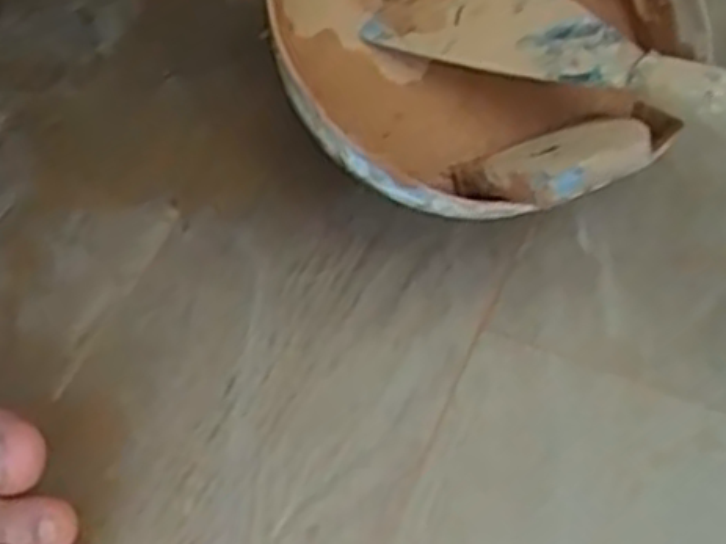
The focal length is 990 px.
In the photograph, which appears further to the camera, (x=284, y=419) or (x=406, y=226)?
(x=406, y=226)

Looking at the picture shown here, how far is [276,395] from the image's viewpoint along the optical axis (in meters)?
0.407

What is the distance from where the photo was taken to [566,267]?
0.429 metres

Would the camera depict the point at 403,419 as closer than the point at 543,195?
No

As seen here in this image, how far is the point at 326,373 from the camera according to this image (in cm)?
41.0

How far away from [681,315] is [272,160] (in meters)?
0.206

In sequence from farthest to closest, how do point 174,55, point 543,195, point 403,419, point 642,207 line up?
1. point 174,55
2. point 642,207
3. point 403,419
4. point 543,195

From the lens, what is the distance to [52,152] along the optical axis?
490 mm

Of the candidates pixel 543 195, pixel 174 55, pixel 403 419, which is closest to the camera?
pixel 543 195

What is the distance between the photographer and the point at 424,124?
1.355ft

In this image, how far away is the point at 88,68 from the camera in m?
0.519

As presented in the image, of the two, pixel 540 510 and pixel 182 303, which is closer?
pixel 540 510

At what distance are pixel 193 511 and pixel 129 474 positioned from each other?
32 mm

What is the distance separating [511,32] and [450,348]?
13.5cm

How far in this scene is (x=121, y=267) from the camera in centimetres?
45.0

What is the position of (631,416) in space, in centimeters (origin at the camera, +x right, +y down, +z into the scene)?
(10.6, 5.7, 38.8)

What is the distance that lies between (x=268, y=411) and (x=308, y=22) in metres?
0.166

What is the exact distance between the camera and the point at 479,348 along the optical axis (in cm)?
41.1

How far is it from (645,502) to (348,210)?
18.6 centimetres

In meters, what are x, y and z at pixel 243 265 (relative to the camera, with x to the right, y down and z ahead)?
(-0.053, -0.003, 0.446)

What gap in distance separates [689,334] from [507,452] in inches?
3.68

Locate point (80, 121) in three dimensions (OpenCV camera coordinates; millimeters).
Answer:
(-141, -75, 500)

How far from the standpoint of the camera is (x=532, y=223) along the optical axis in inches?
17.28
